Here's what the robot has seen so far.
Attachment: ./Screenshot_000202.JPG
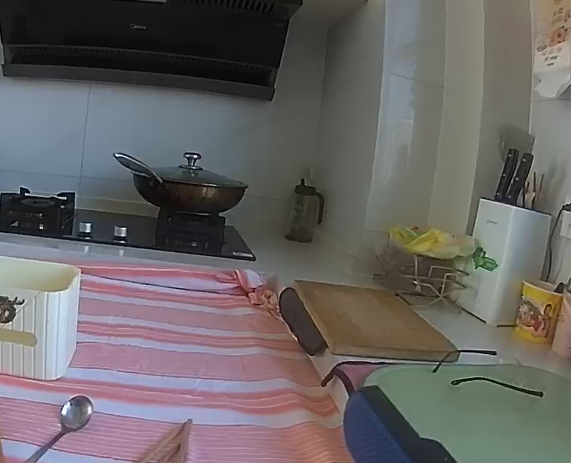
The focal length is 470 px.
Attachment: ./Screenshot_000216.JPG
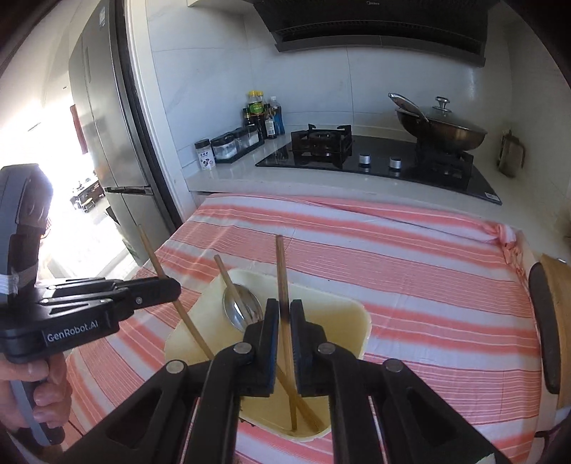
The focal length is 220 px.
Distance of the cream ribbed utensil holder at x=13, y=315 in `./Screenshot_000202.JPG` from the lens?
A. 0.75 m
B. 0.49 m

B.

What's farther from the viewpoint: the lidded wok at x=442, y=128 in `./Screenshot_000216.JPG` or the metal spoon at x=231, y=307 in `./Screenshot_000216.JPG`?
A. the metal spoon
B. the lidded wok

B.

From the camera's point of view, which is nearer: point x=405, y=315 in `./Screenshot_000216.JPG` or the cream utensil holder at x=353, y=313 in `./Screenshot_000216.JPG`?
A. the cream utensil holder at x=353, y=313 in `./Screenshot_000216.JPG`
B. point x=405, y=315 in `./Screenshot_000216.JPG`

A.

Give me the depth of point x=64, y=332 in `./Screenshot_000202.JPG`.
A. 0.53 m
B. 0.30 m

A.

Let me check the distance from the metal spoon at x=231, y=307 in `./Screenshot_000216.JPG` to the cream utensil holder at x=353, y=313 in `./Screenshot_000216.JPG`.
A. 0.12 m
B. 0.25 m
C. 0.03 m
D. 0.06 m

A.

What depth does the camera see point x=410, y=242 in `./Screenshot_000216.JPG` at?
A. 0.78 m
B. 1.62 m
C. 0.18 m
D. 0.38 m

D.

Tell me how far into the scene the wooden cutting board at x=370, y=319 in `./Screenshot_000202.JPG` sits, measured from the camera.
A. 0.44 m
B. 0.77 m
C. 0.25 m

B.

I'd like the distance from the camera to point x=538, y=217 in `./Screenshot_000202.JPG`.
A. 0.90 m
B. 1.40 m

A.

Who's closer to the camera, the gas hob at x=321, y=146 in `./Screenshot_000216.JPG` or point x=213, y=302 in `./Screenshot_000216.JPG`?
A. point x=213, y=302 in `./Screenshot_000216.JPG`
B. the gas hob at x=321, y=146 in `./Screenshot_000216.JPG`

A.

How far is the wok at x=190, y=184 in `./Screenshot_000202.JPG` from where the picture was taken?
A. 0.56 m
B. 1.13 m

B.

